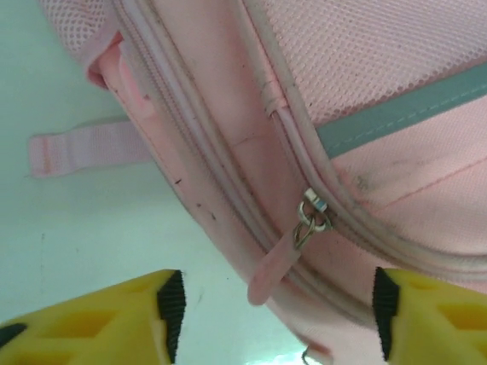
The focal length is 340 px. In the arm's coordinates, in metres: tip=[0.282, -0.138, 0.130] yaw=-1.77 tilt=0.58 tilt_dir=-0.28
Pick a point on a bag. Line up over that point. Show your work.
Bag: pixel (339, 111)
Spot straight below the gripper: (277, 280)
Error right in the image ≈ 0.019 m
Error up in the image ≈ 0.050 m
Image right, in the arm's axes = (cos(yaw), sin(yaw)) = (cos(-1.77), sin(-1.77)) = (-0.198, -0.980)
Image up, in the arm's axes = (-sin(yaw), cos(yaw)) = (0.980, -0.198)
Move = error right · image right + error up · image up = 0.019 · (-0.198, -0.980) + 0.050 · (0.980, -0.198) = (0.045, -0.029) m
Goal = tip + move = (0.282, -0.138) + (0.045, -0.029) = (0.327, -0.167) m
Length of the move = √(0.045² + (-0.029)²) = 0.054 m
Lined up before moving (within 0.02 m)? 0.054 ≥ 0.02, so no
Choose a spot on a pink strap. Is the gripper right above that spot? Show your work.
Pink strap: pixel (105, 144)
Spot straight below the gripper: (277, 280)
Error right in the image ≈ -0.101 m
Error up in the image ≈ 0.061 m
Image right, in the arm's axes = (cos(yaw), sin(yaw)) = (cos(-1.77), sin(-1.77)) = (-0.198, -0.980)
Image up, in the arm's axes = (-sin(yaw), cos(yaw)) = (0.980, -0.198)
Move = error right · image right + error up · image up = -0.101 · (-0.198, -0.980) + 0.061 · (0.980, -0.198) = (0.080, 0.087) m
Goal = tip + move = (0.282, -0.138) + (0.080, 0.087) = (0.362, -0.051) m
Length of the move = √(0.080² + 0.087²) = 0.118 m
Lined up (within 0.02 m)? 0.118 ≥ 0.02, so no
